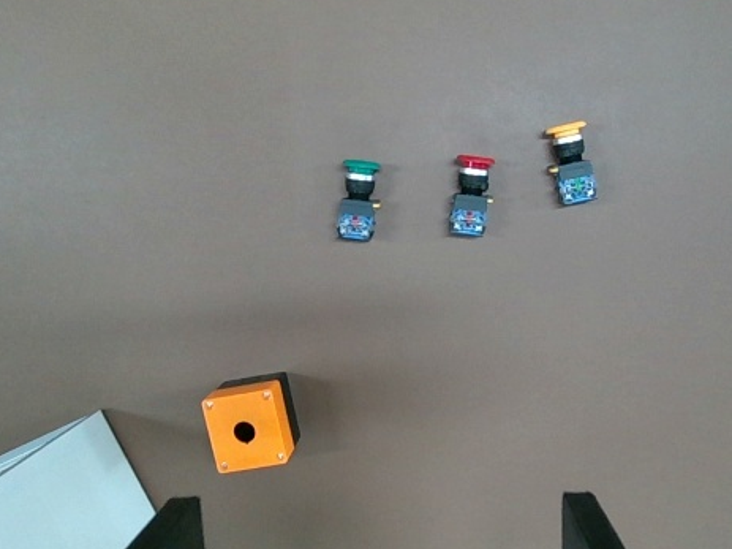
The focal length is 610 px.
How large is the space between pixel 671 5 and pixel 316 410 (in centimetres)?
54.4

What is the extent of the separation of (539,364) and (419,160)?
0.25 metres

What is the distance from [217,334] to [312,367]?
0.11 meters

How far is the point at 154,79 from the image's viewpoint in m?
0.64

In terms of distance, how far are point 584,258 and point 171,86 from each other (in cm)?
45.4

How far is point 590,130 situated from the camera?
593 mm

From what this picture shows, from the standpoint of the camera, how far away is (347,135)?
2.046 ft

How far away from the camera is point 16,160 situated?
66.7 centimetres

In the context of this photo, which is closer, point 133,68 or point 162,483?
point 133,68

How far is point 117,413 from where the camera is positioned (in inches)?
27.22

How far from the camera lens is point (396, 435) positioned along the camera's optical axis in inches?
25.92

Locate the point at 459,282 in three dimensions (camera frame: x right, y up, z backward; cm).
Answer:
(9.7, -0.8, -62.9)

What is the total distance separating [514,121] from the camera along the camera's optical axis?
0.60m

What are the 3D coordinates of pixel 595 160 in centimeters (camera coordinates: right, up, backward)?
(23.0, 11.4, -59.6)

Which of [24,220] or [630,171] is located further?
[24,220]

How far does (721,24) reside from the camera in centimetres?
56.5

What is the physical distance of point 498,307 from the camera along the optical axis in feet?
2.06

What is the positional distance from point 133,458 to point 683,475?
0.60m

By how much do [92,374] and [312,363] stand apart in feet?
0.79

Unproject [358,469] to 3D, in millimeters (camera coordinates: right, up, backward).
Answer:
(-8, -212, -668)

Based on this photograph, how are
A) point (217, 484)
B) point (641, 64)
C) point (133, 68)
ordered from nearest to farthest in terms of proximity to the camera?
point (641, 64)
point (133, 68)
point (217, 484)

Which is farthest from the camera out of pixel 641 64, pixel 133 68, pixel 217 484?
pixel 217 484

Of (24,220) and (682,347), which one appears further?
(24,220)
